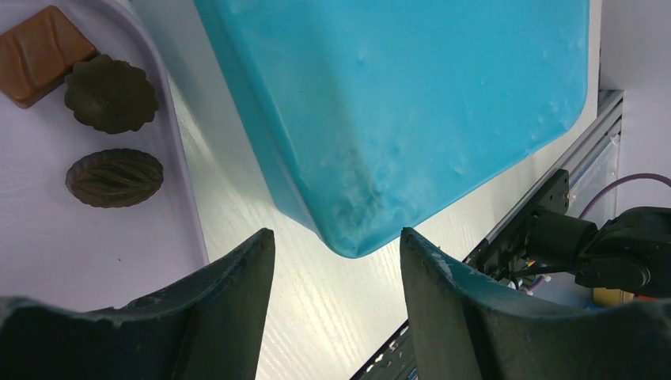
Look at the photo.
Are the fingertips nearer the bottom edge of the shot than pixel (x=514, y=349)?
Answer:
No.
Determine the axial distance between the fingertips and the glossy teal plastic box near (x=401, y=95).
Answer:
It's 56 mm.
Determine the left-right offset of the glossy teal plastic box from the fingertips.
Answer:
That's 31 mm to the right.
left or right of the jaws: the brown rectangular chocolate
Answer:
I'd say left.
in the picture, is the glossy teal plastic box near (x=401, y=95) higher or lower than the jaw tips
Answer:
The glossy teal plastic box near (x=401, y=95) is higher in the picture.
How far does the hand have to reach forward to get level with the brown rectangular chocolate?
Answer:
That'd be 36 mm.
